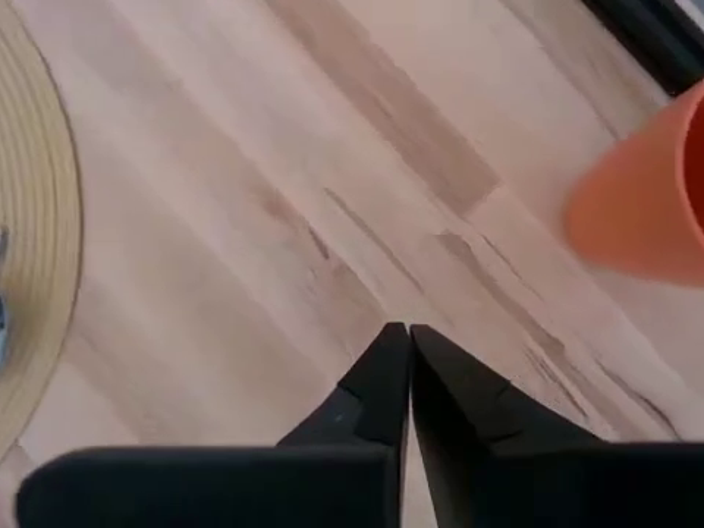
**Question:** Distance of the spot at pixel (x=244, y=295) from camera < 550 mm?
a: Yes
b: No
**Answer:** a

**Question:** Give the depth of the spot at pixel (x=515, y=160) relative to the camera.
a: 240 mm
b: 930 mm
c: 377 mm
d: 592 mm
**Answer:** a

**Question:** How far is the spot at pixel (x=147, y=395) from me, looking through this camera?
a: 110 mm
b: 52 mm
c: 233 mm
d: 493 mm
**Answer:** c

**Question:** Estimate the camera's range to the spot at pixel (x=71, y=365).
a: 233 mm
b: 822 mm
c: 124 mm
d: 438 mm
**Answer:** a

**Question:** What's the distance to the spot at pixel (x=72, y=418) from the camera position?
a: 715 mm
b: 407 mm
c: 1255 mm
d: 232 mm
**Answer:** d

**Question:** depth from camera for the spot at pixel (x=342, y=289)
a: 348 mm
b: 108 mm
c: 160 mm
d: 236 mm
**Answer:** d

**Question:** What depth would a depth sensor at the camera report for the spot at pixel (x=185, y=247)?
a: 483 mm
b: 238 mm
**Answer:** b

